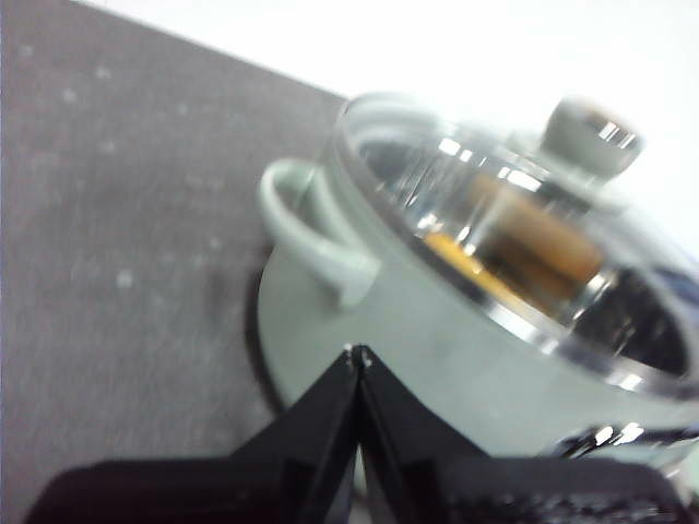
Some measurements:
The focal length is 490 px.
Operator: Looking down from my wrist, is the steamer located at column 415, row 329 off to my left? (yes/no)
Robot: no
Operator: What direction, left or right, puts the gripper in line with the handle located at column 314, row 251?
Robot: left
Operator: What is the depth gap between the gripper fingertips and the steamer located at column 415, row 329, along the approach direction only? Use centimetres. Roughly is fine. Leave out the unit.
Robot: 6
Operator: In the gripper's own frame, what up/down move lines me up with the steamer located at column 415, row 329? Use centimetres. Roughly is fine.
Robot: down: 2
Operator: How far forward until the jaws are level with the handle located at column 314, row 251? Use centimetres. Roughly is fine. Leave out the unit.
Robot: 7
